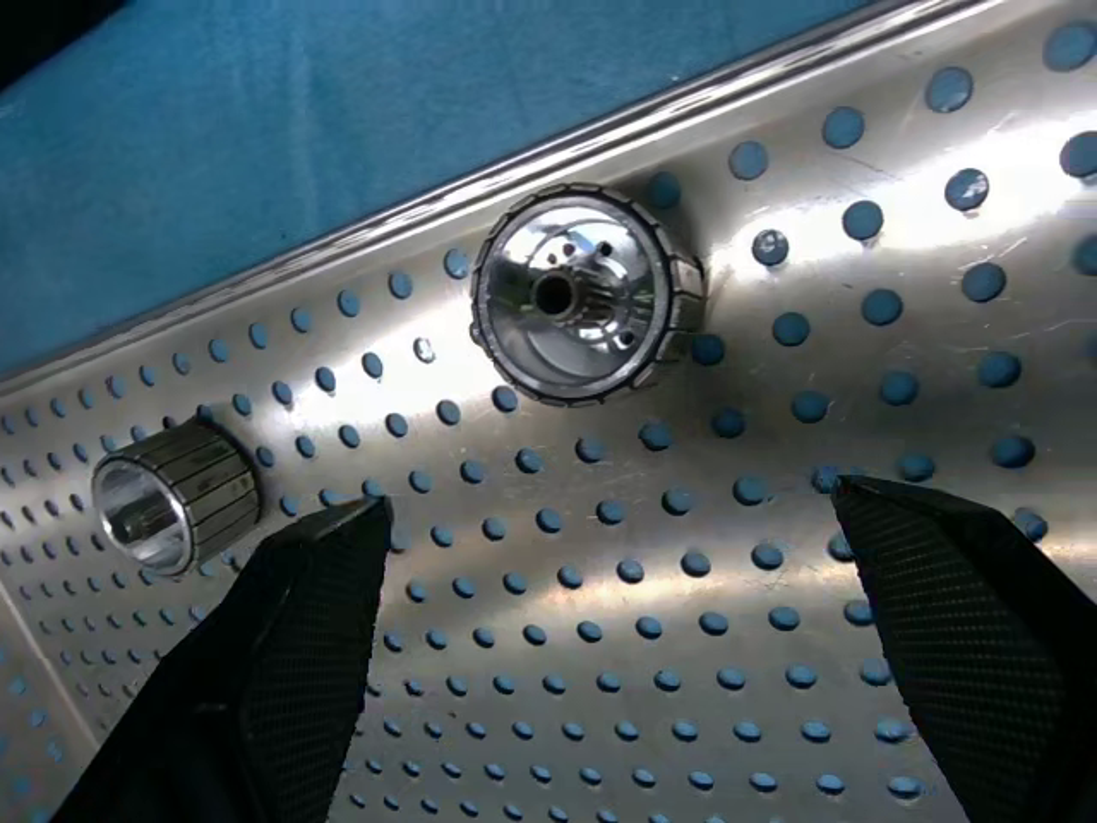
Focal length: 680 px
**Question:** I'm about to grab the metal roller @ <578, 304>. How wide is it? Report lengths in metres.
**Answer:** 0.047 metres

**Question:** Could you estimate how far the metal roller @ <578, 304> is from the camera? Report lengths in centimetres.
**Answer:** 14.1 centimetres

